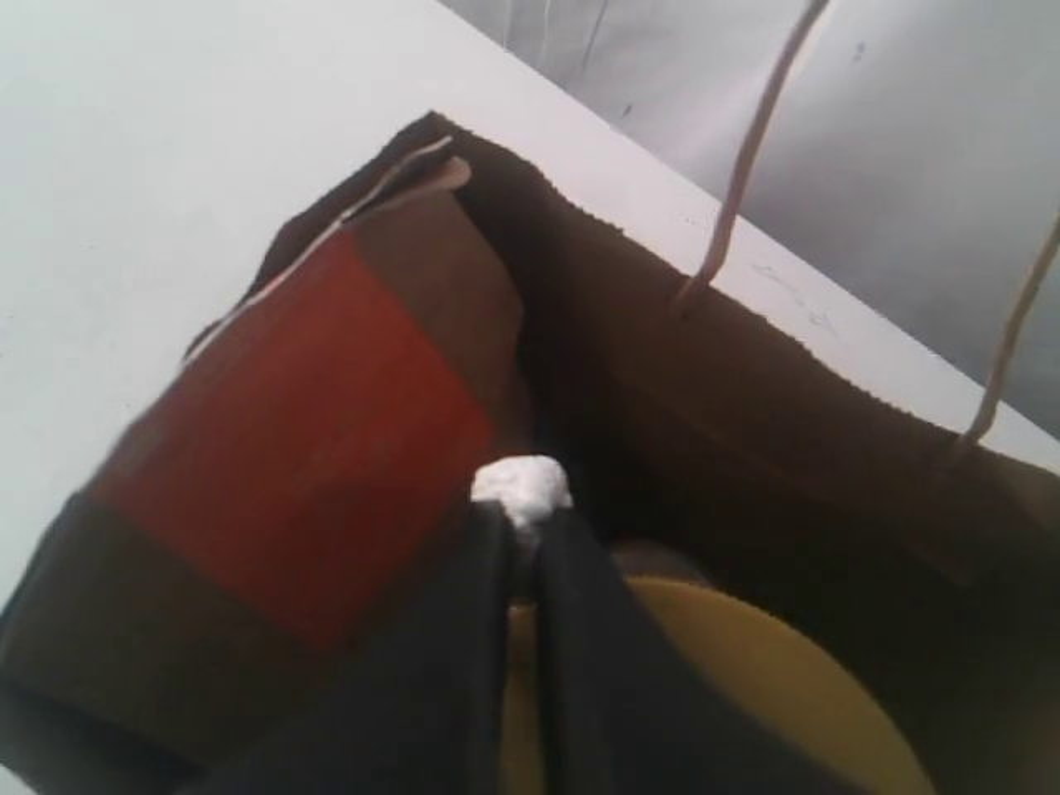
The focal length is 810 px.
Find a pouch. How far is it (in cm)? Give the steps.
Location: (317, 449)
Opposite edges: (125, 434), (1033, 465)
Apparent size = sqrt((1033 - 125)^2 + (465 - 434)^2) = 909 px
Actual size ≈ 18.6 cm
Distance = focal length * actual size / apparent size = 810 * 18.6 / 909 = 16.6 cm
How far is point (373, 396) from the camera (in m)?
0.170
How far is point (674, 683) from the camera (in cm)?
7.7
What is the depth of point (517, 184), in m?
0.181
